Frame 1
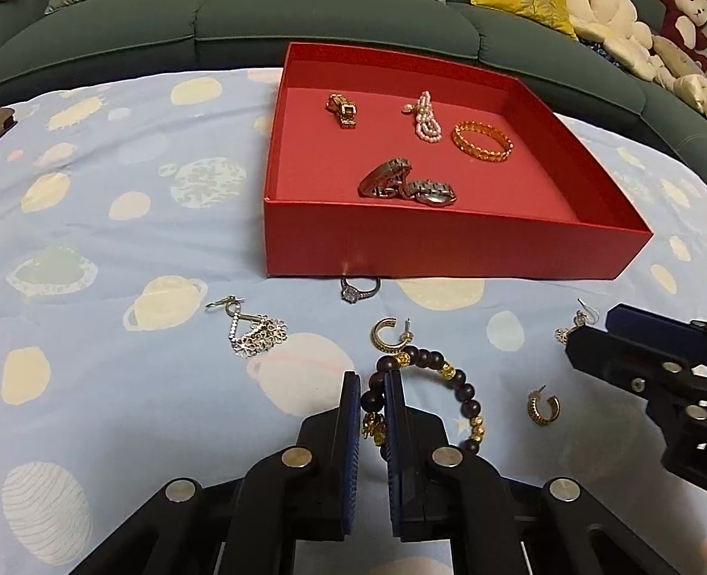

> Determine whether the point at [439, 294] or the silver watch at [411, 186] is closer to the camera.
point at [439, 294]
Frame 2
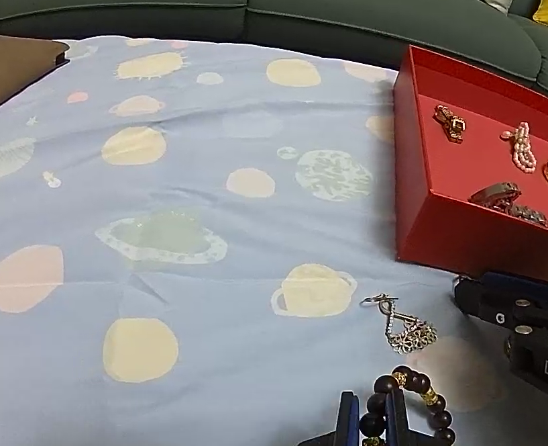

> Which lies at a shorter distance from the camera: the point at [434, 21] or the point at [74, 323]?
point at [74, 323]
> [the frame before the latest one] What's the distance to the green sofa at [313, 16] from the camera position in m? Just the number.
0.698
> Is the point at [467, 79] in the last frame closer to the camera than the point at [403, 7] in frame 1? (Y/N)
Y
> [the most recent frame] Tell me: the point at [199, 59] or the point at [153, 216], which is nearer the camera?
point at [153, 216]
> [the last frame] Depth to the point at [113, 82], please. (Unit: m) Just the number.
0.336
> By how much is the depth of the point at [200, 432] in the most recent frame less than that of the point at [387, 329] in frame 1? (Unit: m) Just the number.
0.036
